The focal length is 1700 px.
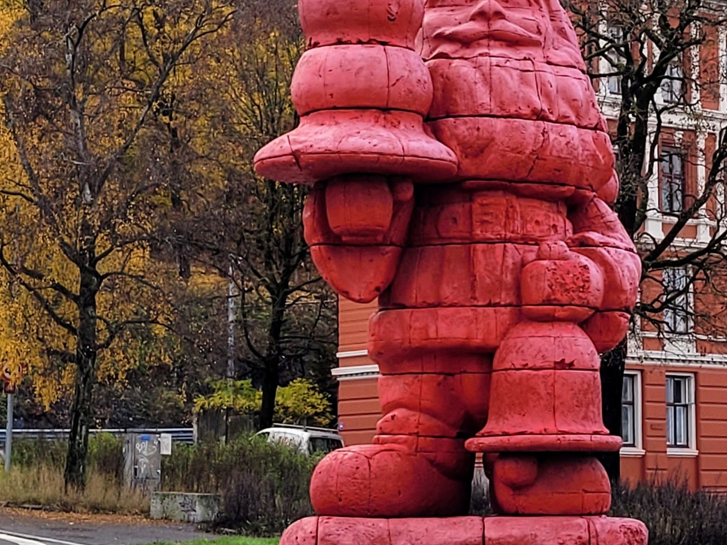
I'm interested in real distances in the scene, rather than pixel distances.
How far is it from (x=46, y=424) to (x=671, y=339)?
23.2m

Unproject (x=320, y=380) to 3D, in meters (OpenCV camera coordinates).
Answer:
(-1.11, 2.79, 44.53)

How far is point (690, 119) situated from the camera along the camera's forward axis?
2937 centimetres

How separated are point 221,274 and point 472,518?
2832 cm

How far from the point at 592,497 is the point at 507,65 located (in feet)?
9.23

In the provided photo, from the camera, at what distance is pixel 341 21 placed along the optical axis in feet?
34.9

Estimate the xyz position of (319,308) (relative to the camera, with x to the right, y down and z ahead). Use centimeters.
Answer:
(-112, 92, 4313)

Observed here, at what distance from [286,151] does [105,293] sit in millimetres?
20374

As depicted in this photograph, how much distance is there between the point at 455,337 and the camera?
10.7m

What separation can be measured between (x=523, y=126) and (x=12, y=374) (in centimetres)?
2010

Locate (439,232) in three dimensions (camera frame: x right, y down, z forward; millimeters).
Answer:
(489, -256, 10887)

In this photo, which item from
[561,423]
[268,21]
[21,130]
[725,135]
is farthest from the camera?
[268,21]

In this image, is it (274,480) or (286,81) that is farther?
(286,81)

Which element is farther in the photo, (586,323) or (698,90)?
(698,90)

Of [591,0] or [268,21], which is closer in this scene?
[591,0]

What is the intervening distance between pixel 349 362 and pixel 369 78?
88.3 feet

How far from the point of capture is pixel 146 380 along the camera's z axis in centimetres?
4642

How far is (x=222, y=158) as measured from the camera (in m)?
38.7

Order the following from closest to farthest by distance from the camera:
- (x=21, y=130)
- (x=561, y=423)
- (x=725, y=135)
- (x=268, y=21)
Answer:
(x=561, y=423) < (x=725, y=135) < (x=21, y=130) < (x=268, y=21)

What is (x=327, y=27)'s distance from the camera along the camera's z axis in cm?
1068

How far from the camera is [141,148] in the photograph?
30.4 m

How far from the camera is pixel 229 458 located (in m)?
27.0

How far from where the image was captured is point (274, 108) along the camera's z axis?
4101 cm
